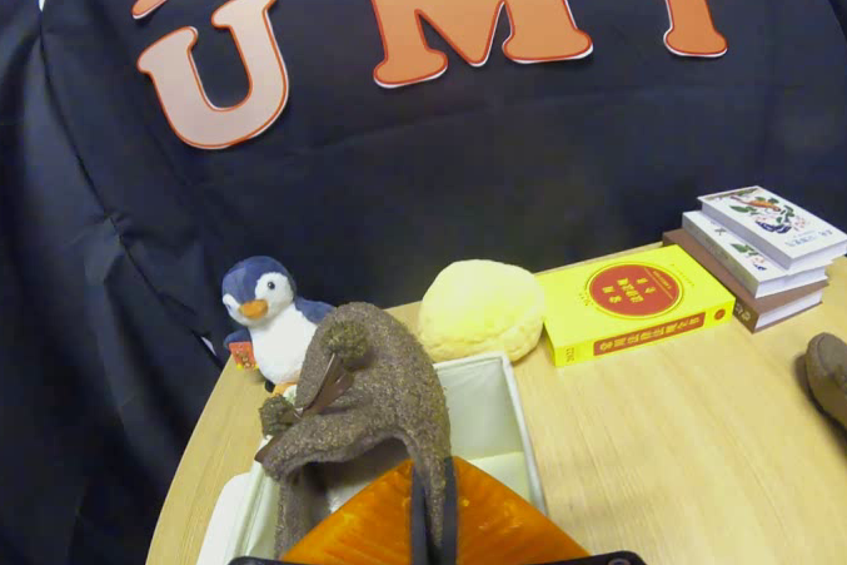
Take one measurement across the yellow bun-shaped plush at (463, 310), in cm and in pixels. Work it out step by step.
Actual size ≈ 14.9 cm
Endpoints: (419, 311), (543, 309)
Size in the image = √((543 − 419)² + (311 − 309)²) = 124 px
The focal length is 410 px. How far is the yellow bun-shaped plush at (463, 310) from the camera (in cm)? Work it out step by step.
Distance from the camera = focal length × actual size ÷ size in the image = 410 × 14.9 ÷ 124 = 49.3 cm
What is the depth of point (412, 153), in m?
0.639
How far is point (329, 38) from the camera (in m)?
0.517
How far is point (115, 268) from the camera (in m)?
0.691
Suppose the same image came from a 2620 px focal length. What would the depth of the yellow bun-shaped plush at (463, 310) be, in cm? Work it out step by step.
Distance from the camera = focal length × actual size ÷ size in the image = 2620 × 14.9 ÷ 124 = 314.8 cm
